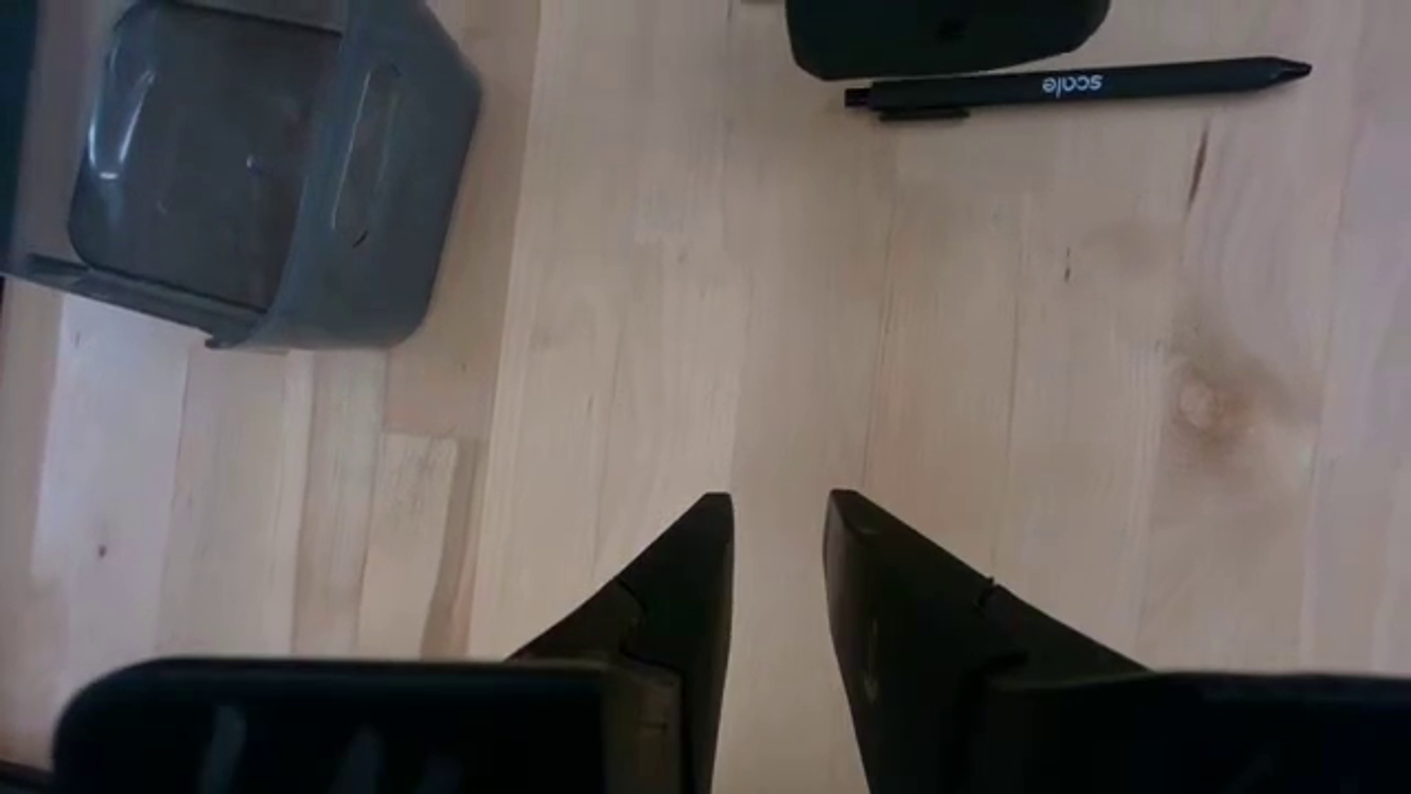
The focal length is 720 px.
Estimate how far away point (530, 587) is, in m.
0.27
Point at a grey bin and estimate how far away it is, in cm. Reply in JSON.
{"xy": [281, 131], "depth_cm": 29.1}
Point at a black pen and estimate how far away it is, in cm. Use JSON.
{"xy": [909, 100], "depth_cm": 24.2}
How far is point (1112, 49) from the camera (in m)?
0.24
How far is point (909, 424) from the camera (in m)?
0.25
